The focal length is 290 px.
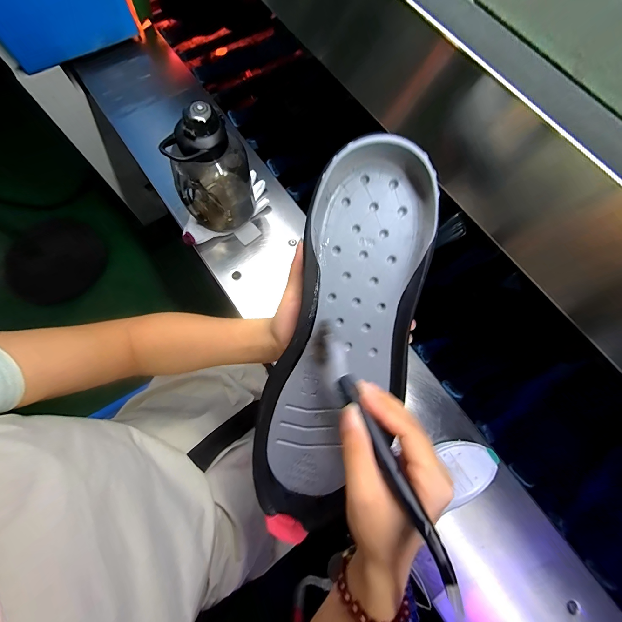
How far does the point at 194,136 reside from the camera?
0.426 metres

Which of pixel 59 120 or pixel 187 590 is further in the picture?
pixel 59 120

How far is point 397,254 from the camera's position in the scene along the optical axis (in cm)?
25.4

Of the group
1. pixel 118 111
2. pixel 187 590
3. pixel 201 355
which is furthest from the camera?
pixel 118 111

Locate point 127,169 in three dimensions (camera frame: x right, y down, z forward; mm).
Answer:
(-653, -502, 1032)

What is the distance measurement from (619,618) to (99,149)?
154.1 centimetres

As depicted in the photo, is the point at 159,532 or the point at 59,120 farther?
the point at 59,120

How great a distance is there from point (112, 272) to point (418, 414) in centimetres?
147.5

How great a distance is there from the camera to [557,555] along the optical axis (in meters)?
0.458

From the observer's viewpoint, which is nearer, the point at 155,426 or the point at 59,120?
the point at 155,426

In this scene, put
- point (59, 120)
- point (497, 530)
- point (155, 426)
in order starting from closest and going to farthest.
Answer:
point (155, 426) < point (497, 530) < point (59, 120)

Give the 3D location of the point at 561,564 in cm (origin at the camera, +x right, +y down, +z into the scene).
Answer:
(39.1, 39.4, 45.2)

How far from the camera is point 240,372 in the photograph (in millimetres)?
545

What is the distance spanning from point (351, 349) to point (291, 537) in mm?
176

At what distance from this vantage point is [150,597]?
0.618ft

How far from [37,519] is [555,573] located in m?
0.670

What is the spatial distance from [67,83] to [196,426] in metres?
0.922

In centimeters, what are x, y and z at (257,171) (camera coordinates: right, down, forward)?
(-11.9, -31.1, 64.8)

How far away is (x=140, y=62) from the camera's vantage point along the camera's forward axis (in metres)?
0.727

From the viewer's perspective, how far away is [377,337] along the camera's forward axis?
0.266 meters

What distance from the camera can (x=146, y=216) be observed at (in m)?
1.188

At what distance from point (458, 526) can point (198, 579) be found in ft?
1.463

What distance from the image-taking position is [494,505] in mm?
491
